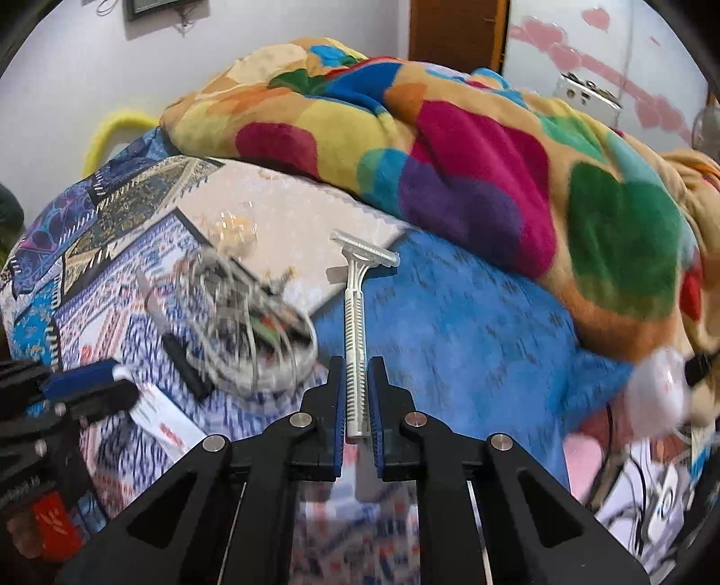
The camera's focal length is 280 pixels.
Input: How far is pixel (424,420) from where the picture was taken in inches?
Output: 3.1
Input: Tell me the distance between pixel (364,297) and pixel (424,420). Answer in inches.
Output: 3.3
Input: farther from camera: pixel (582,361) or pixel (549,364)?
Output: pixel (582,361)
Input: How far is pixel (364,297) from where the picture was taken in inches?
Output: 6.0
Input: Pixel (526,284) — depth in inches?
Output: 6.6
